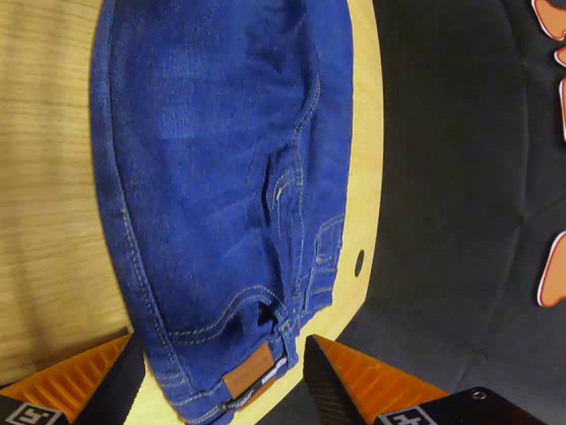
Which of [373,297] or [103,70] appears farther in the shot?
[373,297]

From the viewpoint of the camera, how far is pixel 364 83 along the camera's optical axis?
45.1 cm

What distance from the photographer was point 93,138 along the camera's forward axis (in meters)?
0.103

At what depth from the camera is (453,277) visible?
21.21 inches

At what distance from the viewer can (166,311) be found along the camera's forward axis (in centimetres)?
14.2

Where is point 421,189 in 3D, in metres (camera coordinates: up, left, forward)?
(0.045, -0.260, 0.568)

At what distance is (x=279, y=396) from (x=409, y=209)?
426 millimetres

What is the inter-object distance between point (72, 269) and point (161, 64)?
0.103 meters

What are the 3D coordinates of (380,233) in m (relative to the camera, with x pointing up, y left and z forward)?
(-0.048, -0.197, 0.630)

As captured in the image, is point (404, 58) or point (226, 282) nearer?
point (226, 282)

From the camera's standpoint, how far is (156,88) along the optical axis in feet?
0.391

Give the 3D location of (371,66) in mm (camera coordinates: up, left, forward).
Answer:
(280, -165, 499)

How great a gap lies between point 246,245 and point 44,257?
116 millimetres

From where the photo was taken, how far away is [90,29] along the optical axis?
8.9 centimetres

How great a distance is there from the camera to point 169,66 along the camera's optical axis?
0.121 meters

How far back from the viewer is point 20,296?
0.083 m

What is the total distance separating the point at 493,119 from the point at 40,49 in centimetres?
61.7

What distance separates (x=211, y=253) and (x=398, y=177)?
512 mm

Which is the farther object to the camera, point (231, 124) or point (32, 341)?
point (231, 124)

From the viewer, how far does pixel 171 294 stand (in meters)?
0.143

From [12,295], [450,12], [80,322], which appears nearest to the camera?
[12,295]

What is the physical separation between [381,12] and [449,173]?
0.404 m

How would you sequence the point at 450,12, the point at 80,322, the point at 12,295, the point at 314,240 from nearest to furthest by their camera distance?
1. the point at 12,295
2. the point at 80,322
3. the point at 314,240
4. the point at 450,12
